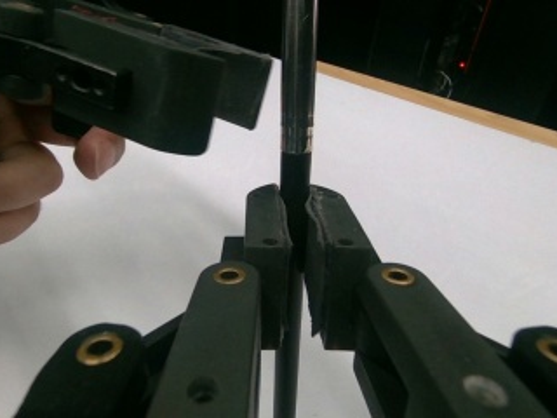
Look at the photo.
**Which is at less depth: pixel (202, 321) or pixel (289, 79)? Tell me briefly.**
Pixel (202, 321) is in front.

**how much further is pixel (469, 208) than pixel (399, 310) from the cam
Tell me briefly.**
Around 22.0 centimetres, I think.

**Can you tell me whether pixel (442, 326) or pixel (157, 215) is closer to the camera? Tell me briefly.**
Pixel (442, 326).

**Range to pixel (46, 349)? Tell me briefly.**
It's about 17.7 centimetres away.

